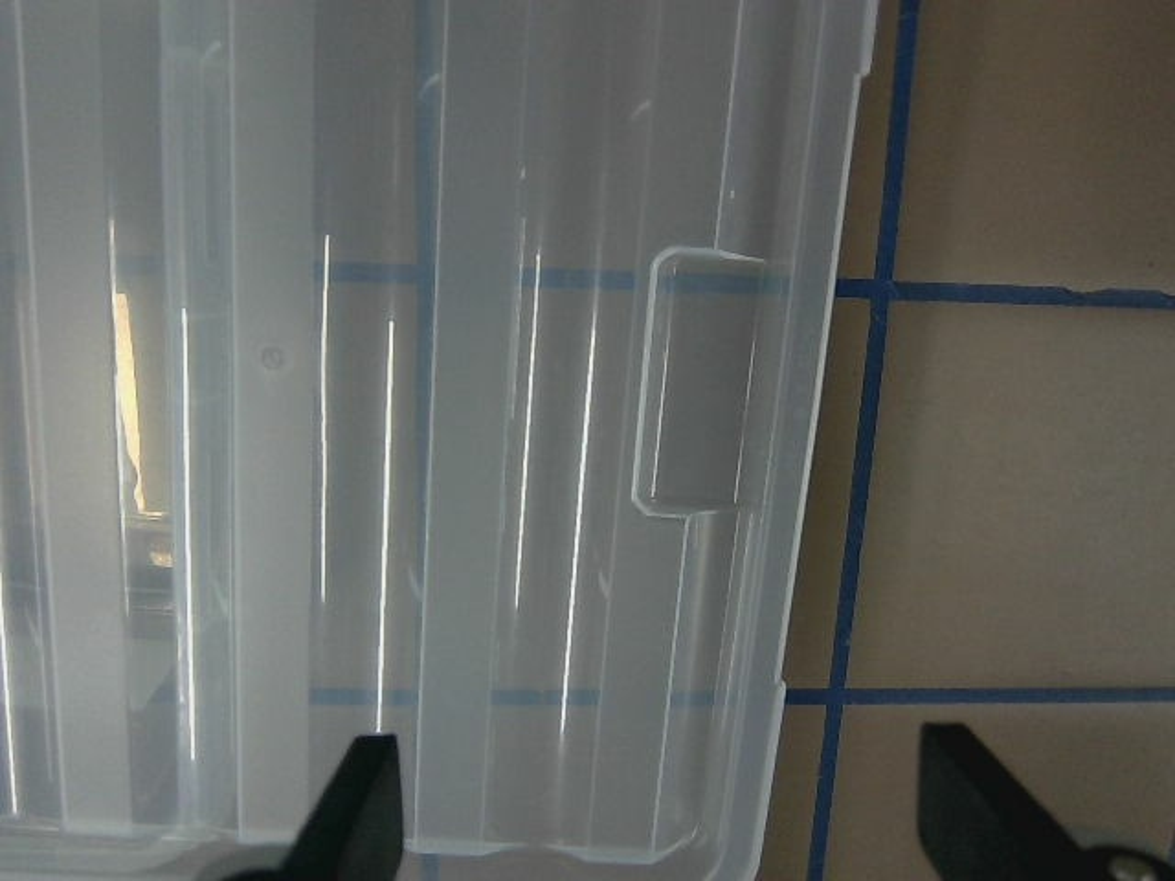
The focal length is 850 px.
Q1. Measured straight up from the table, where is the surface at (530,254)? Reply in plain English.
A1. Measured up from the table, the surface at (530,254) is at 0.0 inches.

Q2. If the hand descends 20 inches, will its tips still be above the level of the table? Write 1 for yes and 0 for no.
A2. 0.

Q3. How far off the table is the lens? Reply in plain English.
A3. The lens's height over the table is 17.9 inches.

